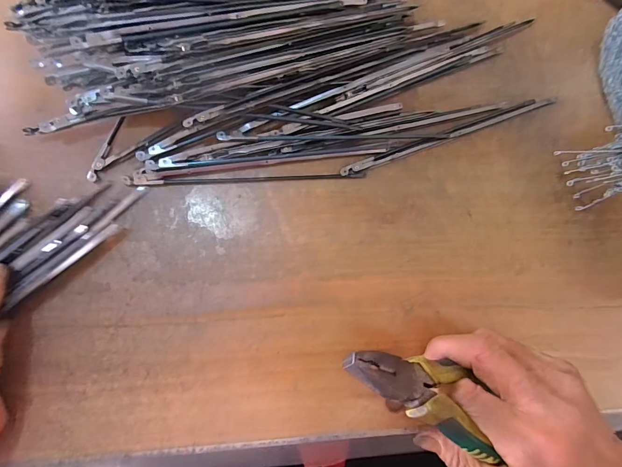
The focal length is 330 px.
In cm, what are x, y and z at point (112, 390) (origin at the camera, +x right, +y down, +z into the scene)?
(-13.1, 10.4, 22.0)

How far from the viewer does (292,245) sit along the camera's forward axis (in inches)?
9.45

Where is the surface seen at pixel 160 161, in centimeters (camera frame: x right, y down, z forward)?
(-10.3, -5.0, 22.9)

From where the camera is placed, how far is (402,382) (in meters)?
0.176

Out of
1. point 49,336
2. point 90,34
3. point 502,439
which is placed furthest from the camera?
point 49,336

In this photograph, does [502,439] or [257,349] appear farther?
[257,349]

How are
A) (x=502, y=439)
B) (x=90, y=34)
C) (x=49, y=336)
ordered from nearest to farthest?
1. (x=502, y=439)
2. (x=90, y=34)
3. (x=49, y=336)

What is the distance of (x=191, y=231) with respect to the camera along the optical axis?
0.775ft

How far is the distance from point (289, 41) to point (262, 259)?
0.498 ft

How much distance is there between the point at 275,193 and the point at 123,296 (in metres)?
0.125

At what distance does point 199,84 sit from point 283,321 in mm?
167

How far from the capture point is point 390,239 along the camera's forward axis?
0.248 m

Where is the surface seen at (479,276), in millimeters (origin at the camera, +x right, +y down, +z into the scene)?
(128, 33, 254)

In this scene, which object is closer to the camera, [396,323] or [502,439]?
[502,439]

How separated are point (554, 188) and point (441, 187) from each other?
0.311ft

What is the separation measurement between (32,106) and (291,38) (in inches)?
7.40

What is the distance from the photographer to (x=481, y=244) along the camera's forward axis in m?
0.256

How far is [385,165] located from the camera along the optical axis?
0.829ft

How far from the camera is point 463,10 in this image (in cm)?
27.7

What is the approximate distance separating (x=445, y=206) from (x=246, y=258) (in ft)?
0.507

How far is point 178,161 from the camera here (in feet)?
0.757

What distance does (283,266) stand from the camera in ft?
0.783

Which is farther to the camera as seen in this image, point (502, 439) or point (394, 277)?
point (394, 277)
